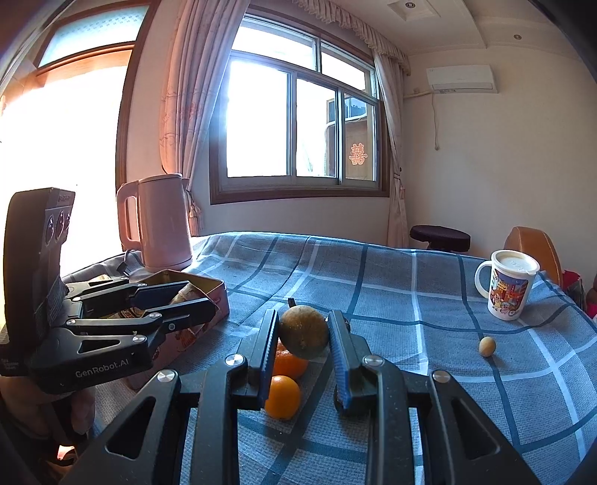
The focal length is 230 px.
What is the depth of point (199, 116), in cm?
92.7
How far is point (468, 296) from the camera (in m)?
0.339
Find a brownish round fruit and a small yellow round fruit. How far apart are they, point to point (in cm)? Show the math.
Brownish round fruit: pixel (303, 327), depth ≈ 10.8 cm
Small yellow round fruit: pixel (488, 346), depth ≈ 19.7 cm
Offset across the image ≈ 24.3 cm
Depth offset = 19.7 − 10.8 = 8.9 cm
Distance = √(offset across the image² + depth offset²) = √(24.3² + 8.9²) = 25.9 cm
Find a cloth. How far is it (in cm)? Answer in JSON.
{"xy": [419, 312], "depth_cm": 31.1}
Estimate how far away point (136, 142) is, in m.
0.857
